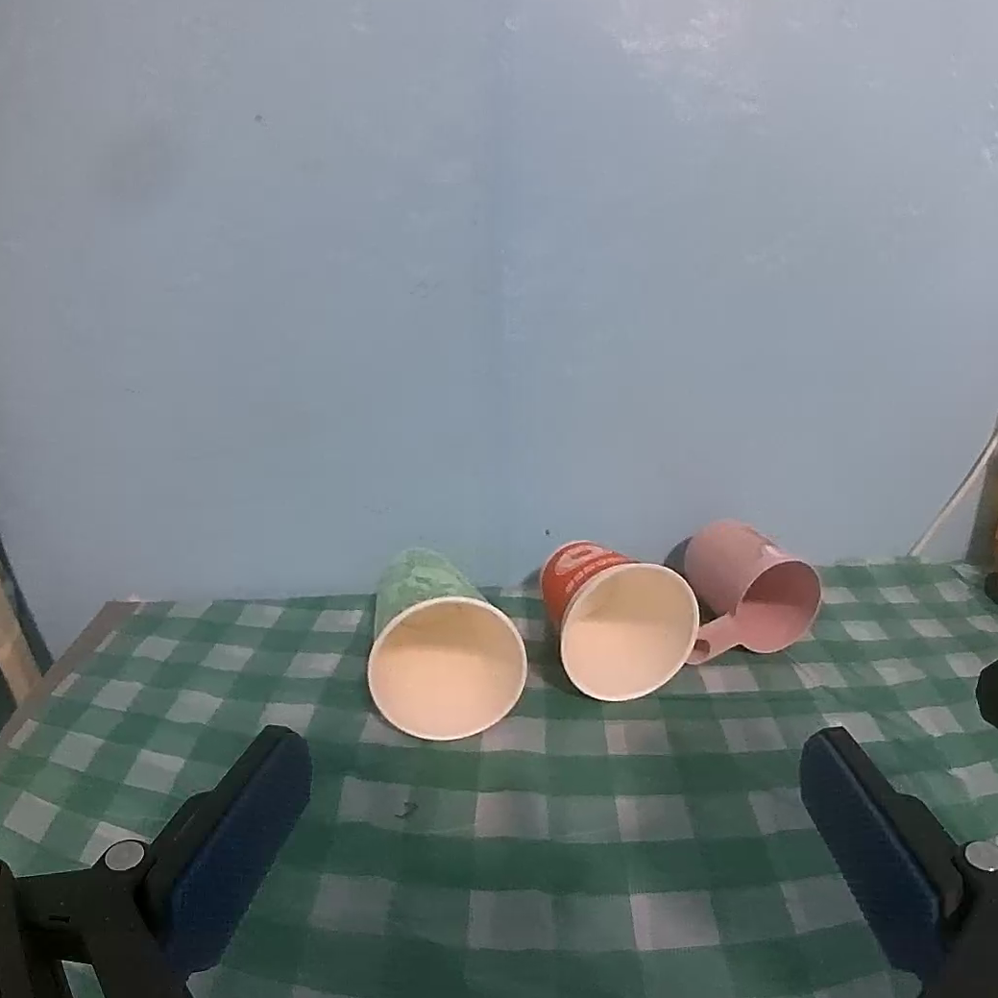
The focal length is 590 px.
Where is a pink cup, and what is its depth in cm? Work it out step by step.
Location: (766, 600)
Edges: (750, 526), (755, 651)
Span in the image = sqrt((755 - 750)**2 + (651 - 526)**2) = 125 px
Physical span ~ 9.1 cm
Depth = focal length * physical span / span in the image = 590 * 9.1 / 125 = 43.0 cm
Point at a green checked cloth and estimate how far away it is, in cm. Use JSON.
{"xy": [585, 926], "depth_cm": 21.3}
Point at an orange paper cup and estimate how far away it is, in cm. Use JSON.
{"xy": [628, 619], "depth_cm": 38.6}
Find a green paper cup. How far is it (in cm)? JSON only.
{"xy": [447, 657], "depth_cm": 36.8}
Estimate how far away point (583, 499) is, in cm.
46.4
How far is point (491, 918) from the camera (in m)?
0.214
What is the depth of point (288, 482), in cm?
42.4
